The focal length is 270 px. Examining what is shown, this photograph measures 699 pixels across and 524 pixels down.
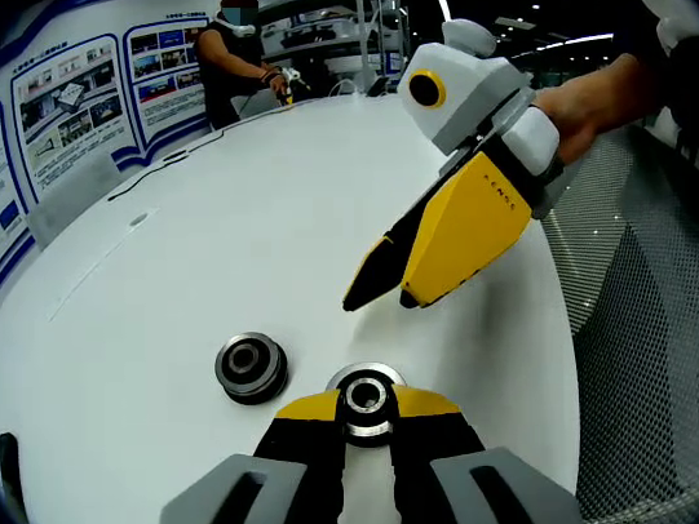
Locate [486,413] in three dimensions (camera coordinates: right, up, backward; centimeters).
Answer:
(7.4, -8.3, -11.8)

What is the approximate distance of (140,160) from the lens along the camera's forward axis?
1.636m

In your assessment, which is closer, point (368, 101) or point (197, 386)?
point (197, 386)

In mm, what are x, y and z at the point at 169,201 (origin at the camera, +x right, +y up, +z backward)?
(-334, 112, -420)

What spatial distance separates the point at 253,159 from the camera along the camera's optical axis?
51.8 centimetres

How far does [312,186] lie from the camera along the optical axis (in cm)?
36.2

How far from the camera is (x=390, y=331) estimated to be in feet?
0.562

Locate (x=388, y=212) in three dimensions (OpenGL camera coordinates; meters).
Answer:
(0.041, 0.053, -0.285)

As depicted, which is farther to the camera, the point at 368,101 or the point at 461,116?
the point at 368,101

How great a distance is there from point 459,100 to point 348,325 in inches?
6.25

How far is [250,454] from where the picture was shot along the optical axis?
0.374ft

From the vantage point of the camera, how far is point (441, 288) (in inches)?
3.12

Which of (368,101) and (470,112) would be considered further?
(368,101)

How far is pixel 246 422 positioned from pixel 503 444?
5.60 inches

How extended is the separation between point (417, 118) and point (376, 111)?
76.7 centimetres

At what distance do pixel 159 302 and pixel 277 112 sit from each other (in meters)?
1.192

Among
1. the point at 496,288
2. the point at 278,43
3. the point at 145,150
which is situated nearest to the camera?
the point at 496,288

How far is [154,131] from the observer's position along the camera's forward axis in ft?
5.427

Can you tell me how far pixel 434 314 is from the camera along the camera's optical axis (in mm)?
177

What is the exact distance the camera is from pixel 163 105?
1.622m

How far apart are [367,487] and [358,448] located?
0.022 meters

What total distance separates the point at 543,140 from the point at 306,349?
0.170 metres

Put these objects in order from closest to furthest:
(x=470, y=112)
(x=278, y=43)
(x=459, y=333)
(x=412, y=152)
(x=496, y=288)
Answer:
1. (x=470, y=112)
2. (x=459, y=333)
3. (x=496, y=288)
4. (x=412, y=152)
5. (x=278, y=43)
